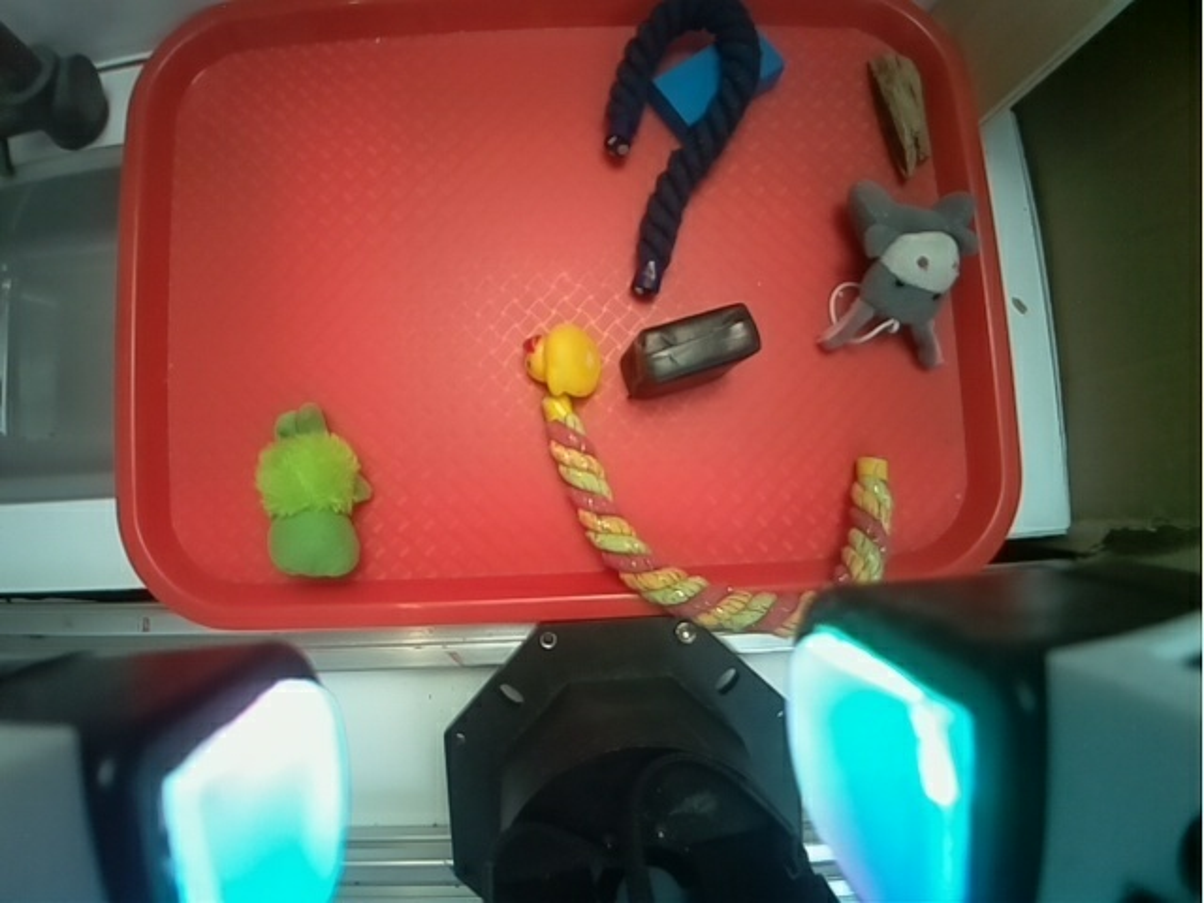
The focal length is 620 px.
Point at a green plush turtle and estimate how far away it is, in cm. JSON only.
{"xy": [311, 493], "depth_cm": 25.5}
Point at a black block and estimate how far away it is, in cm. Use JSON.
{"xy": [691, 350], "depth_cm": 25.6}
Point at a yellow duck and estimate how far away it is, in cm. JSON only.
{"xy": [565, 362], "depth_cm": 27.5}
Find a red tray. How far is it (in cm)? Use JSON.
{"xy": [379, 207], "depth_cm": 29.4}
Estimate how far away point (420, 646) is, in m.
0.282
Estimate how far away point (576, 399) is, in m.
0.290
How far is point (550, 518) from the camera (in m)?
0.287
